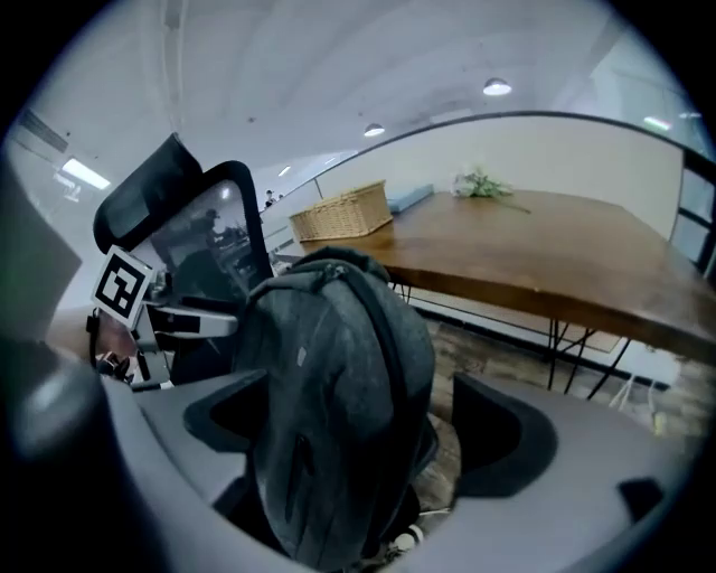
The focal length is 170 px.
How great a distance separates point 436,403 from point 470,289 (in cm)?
77.1

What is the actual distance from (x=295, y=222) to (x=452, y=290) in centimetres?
48.1

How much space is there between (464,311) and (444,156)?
0.788 metres

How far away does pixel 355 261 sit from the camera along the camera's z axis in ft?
0.509

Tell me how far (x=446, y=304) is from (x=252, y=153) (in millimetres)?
4931

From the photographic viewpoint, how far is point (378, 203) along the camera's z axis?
1.161 ft

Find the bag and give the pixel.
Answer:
(335,392)

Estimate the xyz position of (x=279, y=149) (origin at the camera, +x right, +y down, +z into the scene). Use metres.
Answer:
(-2.045, -3.574, 3.366)

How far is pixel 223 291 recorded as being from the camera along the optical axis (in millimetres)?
316

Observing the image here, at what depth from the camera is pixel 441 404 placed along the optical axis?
0.637 m

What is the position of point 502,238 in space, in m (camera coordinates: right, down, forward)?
(0.189, -0.066, 0.179)

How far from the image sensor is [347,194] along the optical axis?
308mm

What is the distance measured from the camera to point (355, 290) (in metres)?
0.131

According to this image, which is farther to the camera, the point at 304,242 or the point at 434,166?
the point at 434,166

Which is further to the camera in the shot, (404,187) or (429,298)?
(429,298)

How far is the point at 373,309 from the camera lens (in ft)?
0.389

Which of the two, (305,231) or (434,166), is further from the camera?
(434,166)

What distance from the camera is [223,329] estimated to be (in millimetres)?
154
